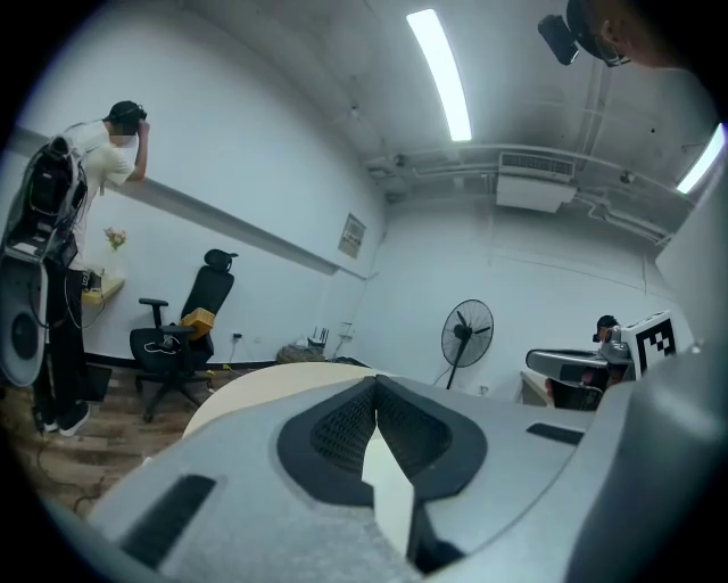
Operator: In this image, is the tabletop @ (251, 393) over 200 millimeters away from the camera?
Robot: Yes.
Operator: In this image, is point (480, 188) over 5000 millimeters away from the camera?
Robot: No.
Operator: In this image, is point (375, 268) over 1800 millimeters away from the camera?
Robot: Yes.
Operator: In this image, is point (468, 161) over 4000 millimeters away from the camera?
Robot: No.
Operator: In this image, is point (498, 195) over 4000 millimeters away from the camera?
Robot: No.
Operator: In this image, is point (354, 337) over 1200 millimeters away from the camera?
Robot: Yes.
